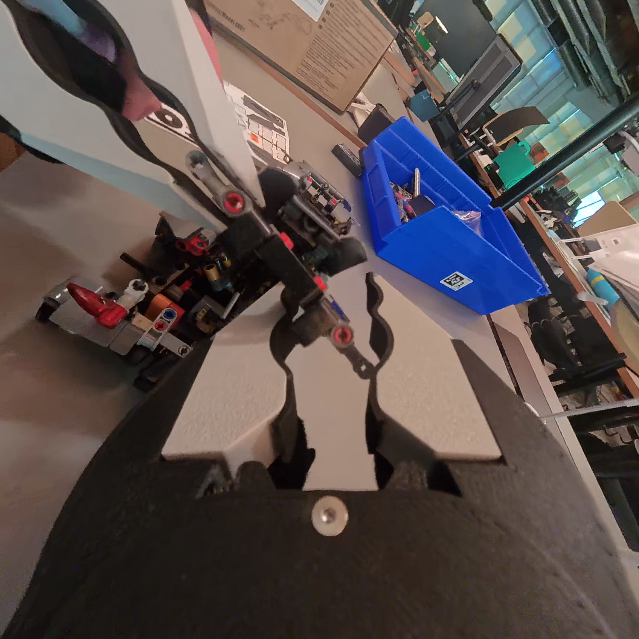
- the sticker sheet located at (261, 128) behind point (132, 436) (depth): 12 inches.
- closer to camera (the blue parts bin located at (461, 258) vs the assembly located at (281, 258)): The assembly.
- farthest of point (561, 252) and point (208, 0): Point (561, 252).
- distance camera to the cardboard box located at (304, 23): 16 inches.
